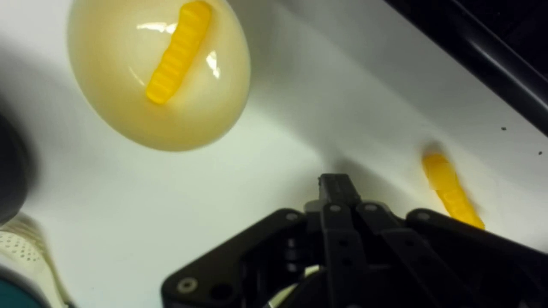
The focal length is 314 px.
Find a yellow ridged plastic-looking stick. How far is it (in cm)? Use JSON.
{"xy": [180, 51], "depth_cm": 14.9}
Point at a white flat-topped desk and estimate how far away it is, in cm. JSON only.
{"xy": [193, 205], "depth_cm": 21.1}
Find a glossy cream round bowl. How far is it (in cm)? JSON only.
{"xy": [205, 124], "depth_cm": 15.4}
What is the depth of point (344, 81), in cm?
15.9
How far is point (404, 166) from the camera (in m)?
0.175
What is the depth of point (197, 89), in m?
0.162
